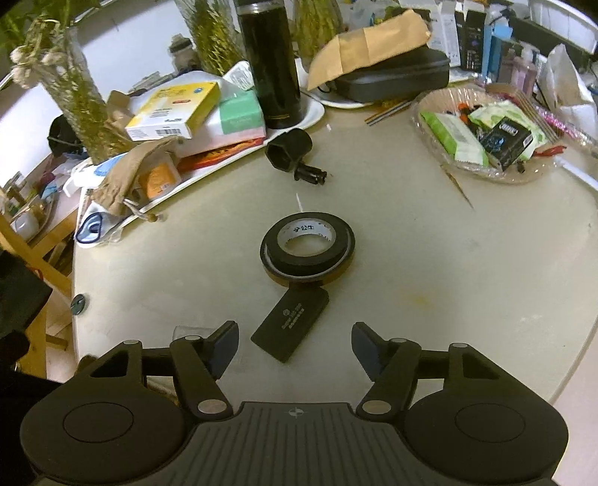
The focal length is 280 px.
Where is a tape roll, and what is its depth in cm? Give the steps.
Pixel: (285, 267)
Edges: (260, 250), (354, 245)
Apparent size = sqrt((354 - 260)**2 + (250 - 245)**2) = 94 px
Physical size ~ 8.6 cm
Distance from the camera = focal length * physical size / apparent size = 280 * 8.6 / 94 = 25.6 cm
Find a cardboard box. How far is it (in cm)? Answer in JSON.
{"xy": [175, 110], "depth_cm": 30.9}
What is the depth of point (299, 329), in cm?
21.8
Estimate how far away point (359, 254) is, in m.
0.26
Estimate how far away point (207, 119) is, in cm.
33.6
